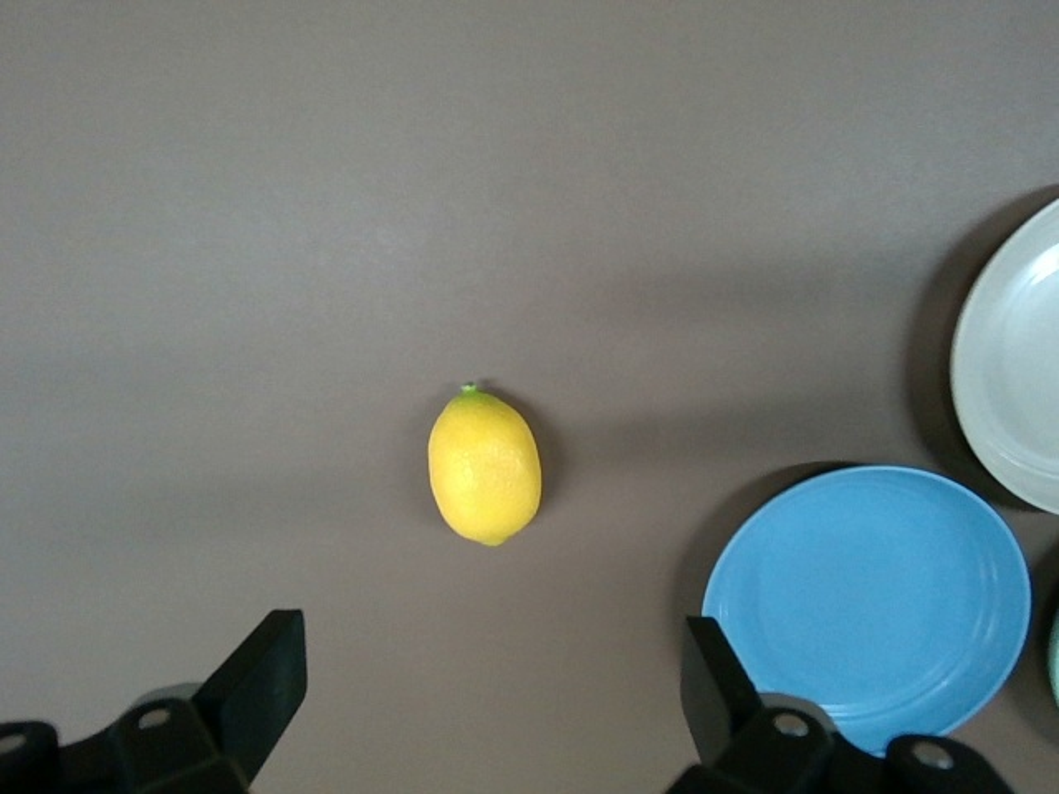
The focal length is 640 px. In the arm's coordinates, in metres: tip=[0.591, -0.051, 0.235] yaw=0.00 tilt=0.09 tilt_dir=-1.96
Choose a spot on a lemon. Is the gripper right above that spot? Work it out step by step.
Lemon: pixel (483, 459)
Spot straight below the gripper: (528, 457)
Offset right in the image ≈ -0.023 m
Offset up in the image ≈ 0.002 m
Image right, in the arm's axes = (cos(yaw), sin(yaw)) = (cos(0.00), sin(0.00)) = (1.000, 0.000)
Image up, in the arm's axes = (-sin(yaw), cos(yaw)) = (0.000, 1.000)
Move = offset right × image right + offset up × image up = -0.023 × (1.000, 0.000) + 0.002 × (0.000, 1.000) = (-0.023, 0.002) m
Goal = tip + move = (0.591, -0.051) + (-0.023, 0.002) = (0.568, -0.049) m
Length of the move = √((-0.023)² + 0.002²) = 0.023 m
Lined up (within 0.02 m)? 0.023 ≥ 0.02, so no
